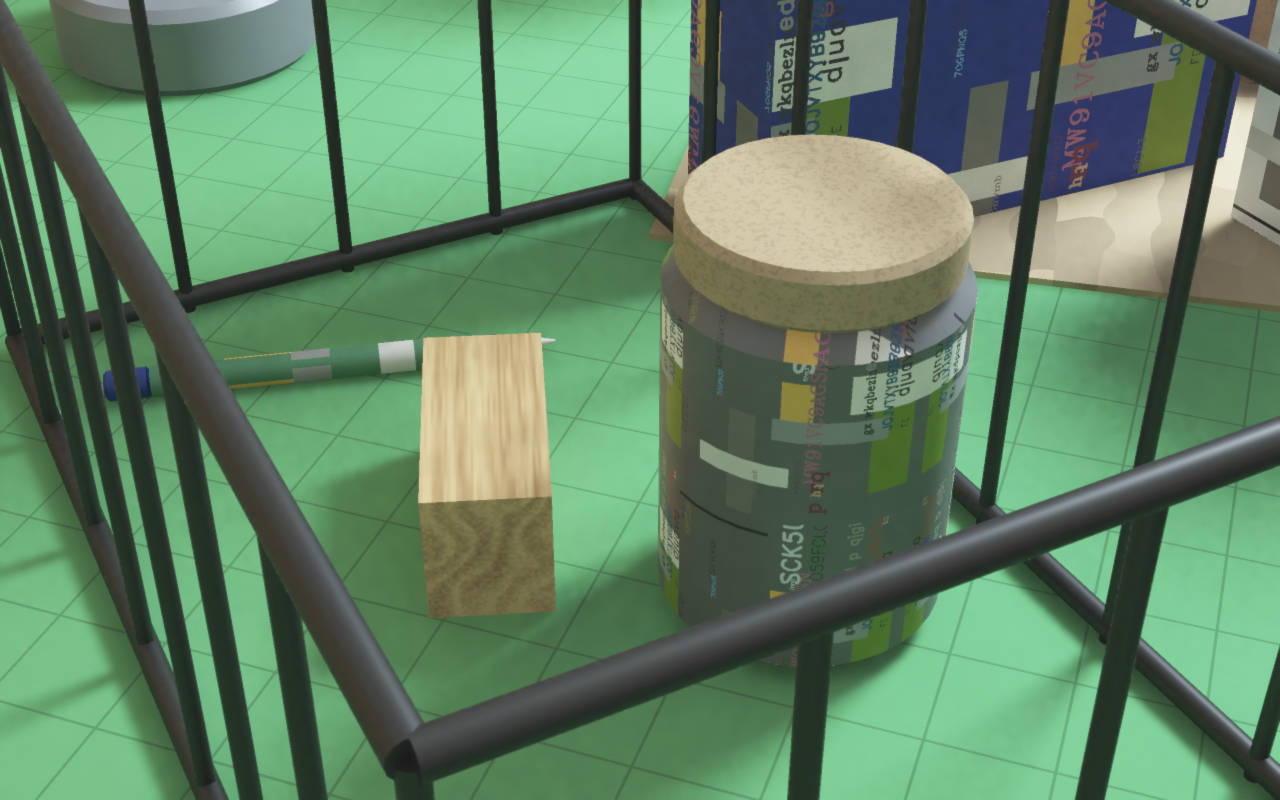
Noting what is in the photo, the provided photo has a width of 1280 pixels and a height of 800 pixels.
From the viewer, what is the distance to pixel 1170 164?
631 mm

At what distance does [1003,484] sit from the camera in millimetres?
490

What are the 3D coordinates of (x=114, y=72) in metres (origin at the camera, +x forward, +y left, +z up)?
(0.681, 0.200, 0.125)

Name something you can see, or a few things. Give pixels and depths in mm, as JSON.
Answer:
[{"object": "block", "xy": [485, 477], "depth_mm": 433}]

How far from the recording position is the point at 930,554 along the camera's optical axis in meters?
0.22

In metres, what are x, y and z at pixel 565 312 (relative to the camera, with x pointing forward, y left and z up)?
(0.562, 0.023, 0.028)

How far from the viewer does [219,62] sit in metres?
0.68

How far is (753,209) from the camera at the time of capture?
0.39 meters

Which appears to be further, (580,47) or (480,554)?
(580,47)

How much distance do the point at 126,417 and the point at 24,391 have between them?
0.21 m

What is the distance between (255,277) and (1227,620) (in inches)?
12.15

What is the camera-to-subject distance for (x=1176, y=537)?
47.2 centimetres

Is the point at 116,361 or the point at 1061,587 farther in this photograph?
the point at 1061,587

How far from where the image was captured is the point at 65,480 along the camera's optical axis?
0.48m

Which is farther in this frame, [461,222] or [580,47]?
[580,47]

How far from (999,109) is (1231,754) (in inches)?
9.94

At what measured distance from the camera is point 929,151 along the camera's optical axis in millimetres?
581

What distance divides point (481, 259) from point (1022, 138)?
7.26 inches
